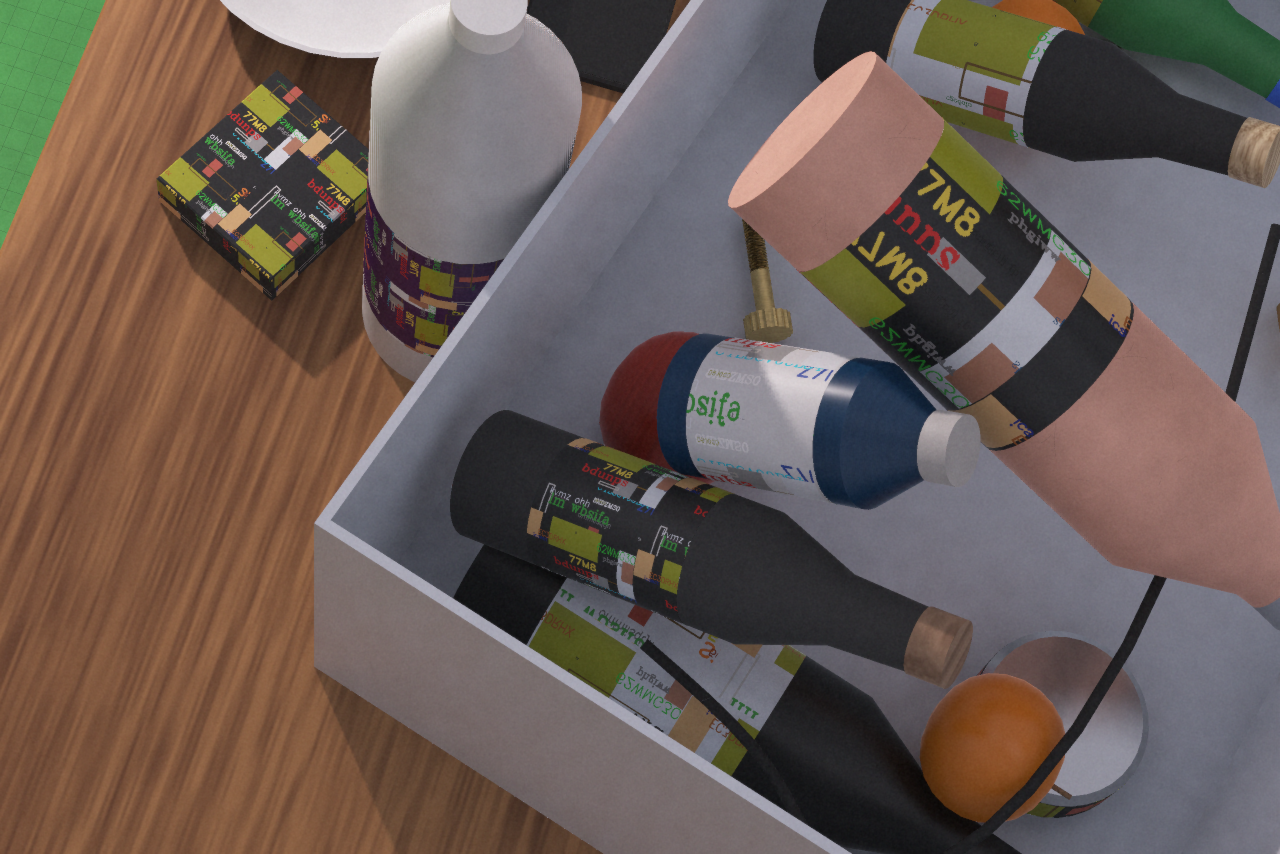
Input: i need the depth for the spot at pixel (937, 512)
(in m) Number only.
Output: 1.31
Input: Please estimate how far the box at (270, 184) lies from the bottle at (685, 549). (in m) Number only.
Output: 0.33
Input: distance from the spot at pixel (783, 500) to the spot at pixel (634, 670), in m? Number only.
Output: 0.15
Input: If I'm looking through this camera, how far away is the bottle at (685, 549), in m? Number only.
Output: 1.10
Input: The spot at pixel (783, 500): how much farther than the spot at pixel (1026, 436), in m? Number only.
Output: 0.19
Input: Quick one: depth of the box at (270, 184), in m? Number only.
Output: 1.30
